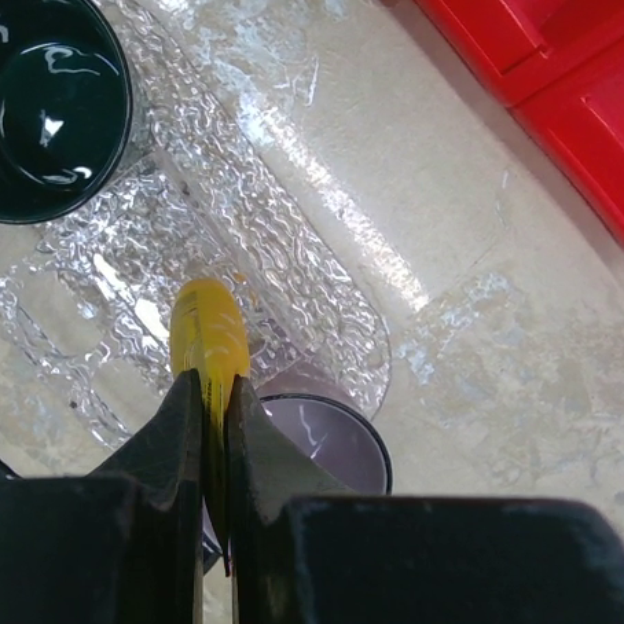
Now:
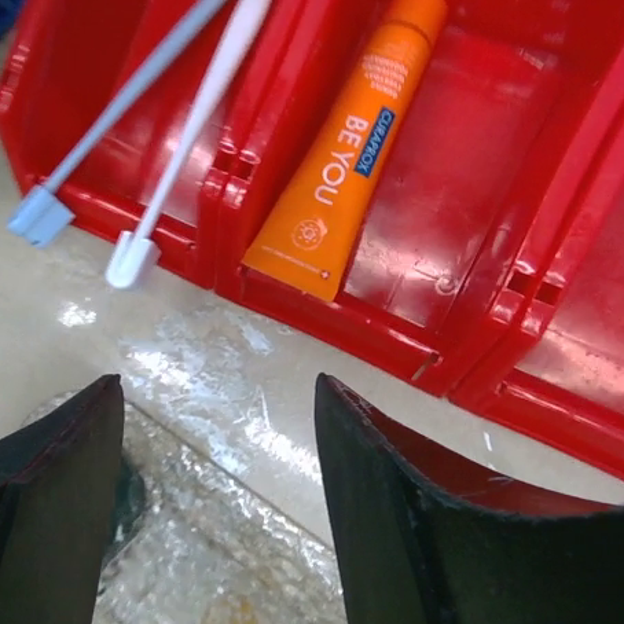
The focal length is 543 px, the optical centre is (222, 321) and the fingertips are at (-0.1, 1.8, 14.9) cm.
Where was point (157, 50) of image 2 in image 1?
out of view
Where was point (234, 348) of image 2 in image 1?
[305, 1]
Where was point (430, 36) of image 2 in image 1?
out of view
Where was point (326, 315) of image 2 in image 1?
out of view
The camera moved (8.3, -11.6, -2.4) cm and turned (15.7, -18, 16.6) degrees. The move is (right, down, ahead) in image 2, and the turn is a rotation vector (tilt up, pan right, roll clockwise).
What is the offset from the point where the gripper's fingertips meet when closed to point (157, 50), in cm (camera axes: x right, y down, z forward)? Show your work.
Same point in image 1: out of view, so can't triangulate
Depth ≈ 27.8 cm
Right of the camera = (x − centre x) × depth ÷ focal length = (157 − 222) × 27.8 ÷ 543 = -3.3 cm
Down from the camera = (y − centre y) × depth ÷ focal length = (50 − 321) × 27.8 ÷ 543 = -13.9 cm
Offset = (right, down, depth) − fingertips = (-3.3, -13.9, 27.8) − (-0.1, 1.8, 14.9) = (-3.2, -15.7, 12.9) cm
Is that point where the fingertips would close? no
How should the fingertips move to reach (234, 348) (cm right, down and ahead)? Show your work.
Same point in image 1: (305, 1)
Lens distortion: small
With the camera's turn undone = (305, 1) rotated by (-15.7, 18, -16.6) degrees = (397, 128)
Parallax in y = 128 − 348 = -220 px
Pixels from centre = 128 − 321 = -193 px
Depth = (focal length × move down − pixels from centre × move ahead) ÷ parallax = (543 × (-11.6) − (-193) × (-2.4)) ÷ (-220) = (-6298.8 − 463.2) ÷ (-220) = -6762 ÷ (-220) = 30.7 cm
Right of the camera = (x − centre x) × depth ÷ focal length = (234 − 222) × 30.7 ÷ 543 = 0.7 cm
Down from the camera = (y − centre y) × depth ÷ focal length = (348 − 321) × 30.7 ÷ 543 = 1.5 cm
Offset = (right, down, depth) − fingertips = (0.7, 1.5, 30.7) − (-0.1, 1.8, 14.9) = (0.8, -0.3, 15.8) cm
Is that point where the fingertips would close? no
